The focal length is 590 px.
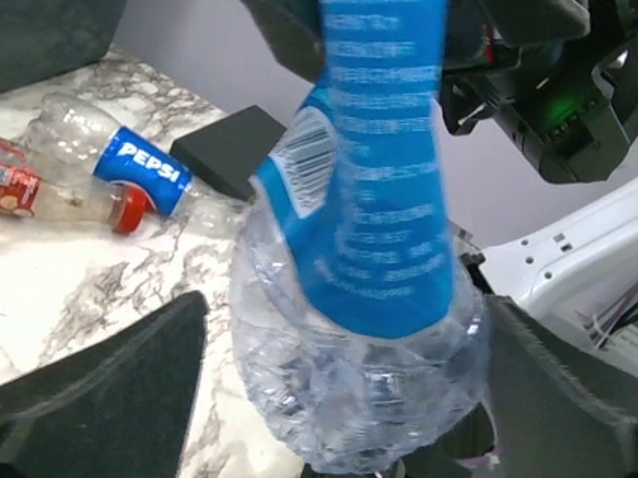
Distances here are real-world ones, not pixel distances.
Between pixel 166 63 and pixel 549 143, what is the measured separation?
61.3 cm

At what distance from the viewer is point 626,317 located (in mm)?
736

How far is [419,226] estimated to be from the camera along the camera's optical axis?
0.090m

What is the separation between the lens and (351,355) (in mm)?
109

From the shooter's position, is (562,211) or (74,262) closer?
(74,262)

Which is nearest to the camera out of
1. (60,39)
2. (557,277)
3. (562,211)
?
(557,277)

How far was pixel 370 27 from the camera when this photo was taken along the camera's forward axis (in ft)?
0.260

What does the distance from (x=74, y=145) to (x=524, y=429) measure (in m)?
0.501

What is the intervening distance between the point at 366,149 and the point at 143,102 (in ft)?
2.150

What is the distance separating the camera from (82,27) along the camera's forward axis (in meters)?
0.620

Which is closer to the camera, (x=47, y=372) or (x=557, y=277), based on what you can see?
(x=47, y=372)

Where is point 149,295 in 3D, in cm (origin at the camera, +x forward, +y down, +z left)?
(50.3, 4.7, 13.9)

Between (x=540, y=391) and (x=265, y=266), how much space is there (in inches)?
2.11

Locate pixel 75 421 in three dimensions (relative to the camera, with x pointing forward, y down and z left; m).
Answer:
(0.086, 0.026, 0.034)

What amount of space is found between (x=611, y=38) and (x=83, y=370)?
25.9 centimetres

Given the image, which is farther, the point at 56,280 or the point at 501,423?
the point at 56,280

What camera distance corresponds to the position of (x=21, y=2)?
1.709 ft

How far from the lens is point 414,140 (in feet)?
0.278

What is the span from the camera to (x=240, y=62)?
739 millimetres

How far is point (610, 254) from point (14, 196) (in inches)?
17.99

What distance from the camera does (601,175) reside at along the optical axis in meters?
0.289

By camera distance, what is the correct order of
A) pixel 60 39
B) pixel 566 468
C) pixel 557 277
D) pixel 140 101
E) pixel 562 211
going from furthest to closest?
pixel 562 211
pixel 140 101
pixel 60 39
pixel 557 277
pixel 566 468

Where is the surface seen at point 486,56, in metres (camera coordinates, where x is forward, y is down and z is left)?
(0.168, -0.053, -0.049)
